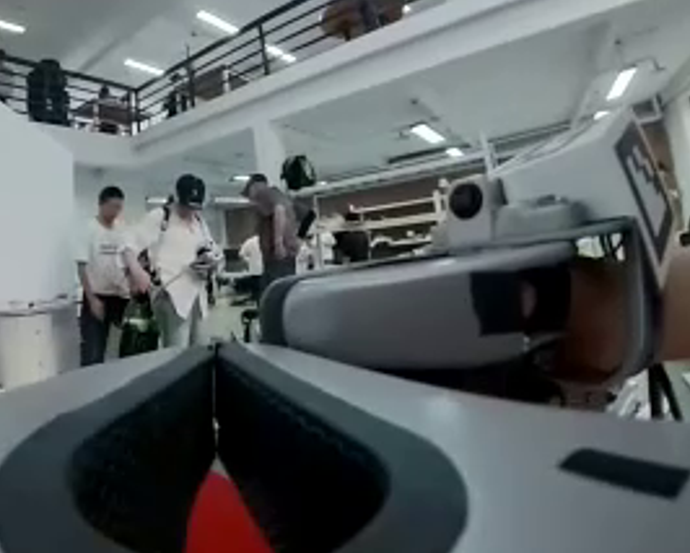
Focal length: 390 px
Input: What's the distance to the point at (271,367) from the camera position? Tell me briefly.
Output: 0.10 metres.
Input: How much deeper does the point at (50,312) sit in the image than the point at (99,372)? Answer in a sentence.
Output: The gap is 2.12 metres.
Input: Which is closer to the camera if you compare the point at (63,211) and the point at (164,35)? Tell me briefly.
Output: Looks like the point at (63,211).
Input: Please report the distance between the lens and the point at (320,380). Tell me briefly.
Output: Looks like 0.09 metres.
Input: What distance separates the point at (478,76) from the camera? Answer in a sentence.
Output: I'd estimate 3.40 metres.
